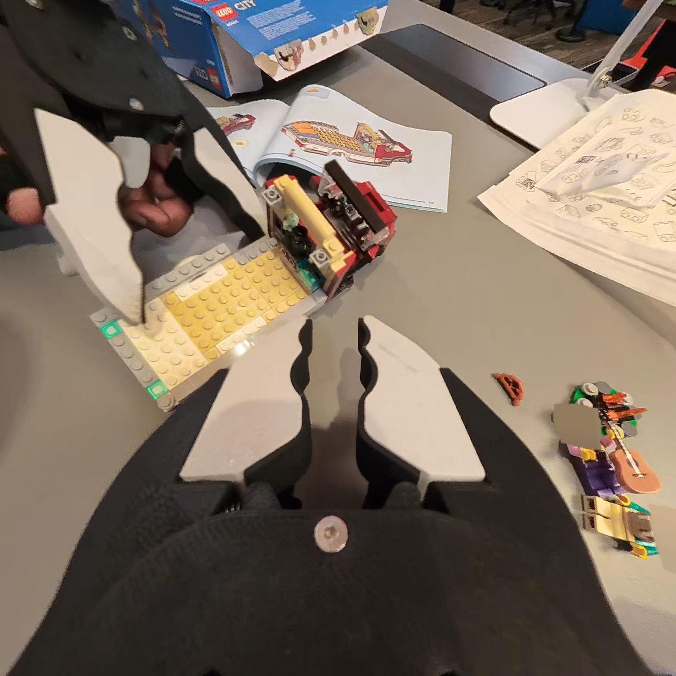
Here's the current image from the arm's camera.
As far as I can tell, the minifigures at (614, 457) are 0.138 m from the camera.
As far as I can tell, point (532, 329) is 0.194 m from the camera.
As far as I can tell, the open instruction booklet at (347, 142) is 0.273 m from the camera.
As far as I can tell, point (359, 645) is 0.038 m from the camera.
As far as I can tell, the green corner tile at (110, 329) is 0.156 m from the camera.
As far as I can tell, point (556, 559) is 0.050 m from the camera.
Measured from the camera, point (68, 225) is 0.119 m away.
Relative to the camera, point (612, 254) sits at a depth of 0.202 m.
